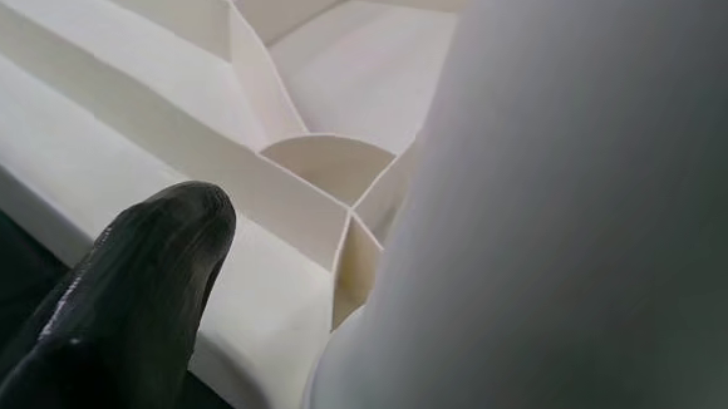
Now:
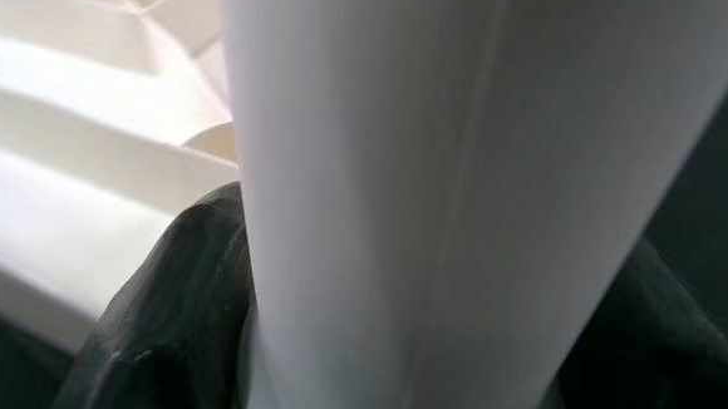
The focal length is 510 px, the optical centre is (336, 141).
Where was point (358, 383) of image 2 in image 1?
out of view
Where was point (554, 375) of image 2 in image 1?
out of view
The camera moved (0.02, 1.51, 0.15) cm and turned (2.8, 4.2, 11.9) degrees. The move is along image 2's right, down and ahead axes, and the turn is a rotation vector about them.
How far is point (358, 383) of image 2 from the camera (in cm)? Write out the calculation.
In image 1: out of view, so can't triangulate
Estimated depth ~ 5.6 cm
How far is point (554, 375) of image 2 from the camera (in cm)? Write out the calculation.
In image 1: out of view, so can't triangulate
Estimated depth ~ 6.0 cm
